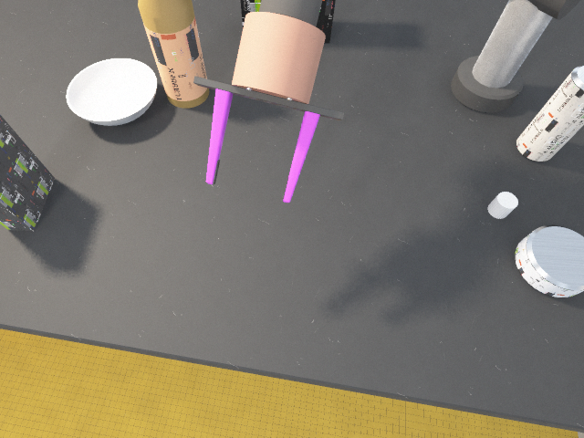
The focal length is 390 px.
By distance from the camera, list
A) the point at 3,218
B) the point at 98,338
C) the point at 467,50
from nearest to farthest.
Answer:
the point at 98,338 → the point at 3,218 → the point at 467,50

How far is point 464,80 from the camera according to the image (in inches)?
24.43

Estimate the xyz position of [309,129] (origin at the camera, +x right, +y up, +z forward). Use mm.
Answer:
(15, 77, 335)

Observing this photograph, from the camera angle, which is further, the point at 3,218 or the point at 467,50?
the point at 467,50

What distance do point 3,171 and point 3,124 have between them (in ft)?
0.18

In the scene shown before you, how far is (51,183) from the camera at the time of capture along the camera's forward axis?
0.54 m

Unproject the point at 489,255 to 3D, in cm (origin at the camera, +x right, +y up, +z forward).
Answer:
(25.3, -4.6, 51.2)

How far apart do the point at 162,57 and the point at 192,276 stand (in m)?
0.31

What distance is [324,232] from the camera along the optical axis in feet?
1.71

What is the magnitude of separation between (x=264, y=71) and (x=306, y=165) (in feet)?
0.91

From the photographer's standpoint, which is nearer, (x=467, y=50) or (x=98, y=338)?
(x=98, y=338)

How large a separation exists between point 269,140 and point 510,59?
0.36m

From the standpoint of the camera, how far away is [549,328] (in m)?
0.47

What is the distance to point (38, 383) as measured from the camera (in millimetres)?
957

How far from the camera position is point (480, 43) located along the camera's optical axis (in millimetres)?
719

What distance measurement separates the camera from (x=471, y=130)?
2.022 feet

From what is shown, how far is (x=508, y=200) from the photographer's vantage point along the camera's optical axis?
522mm

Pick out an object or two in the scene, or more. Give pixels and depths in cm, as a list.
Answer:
- can (567, 111): 50.7 cm
- bowl (112, 91): 62.8 cm
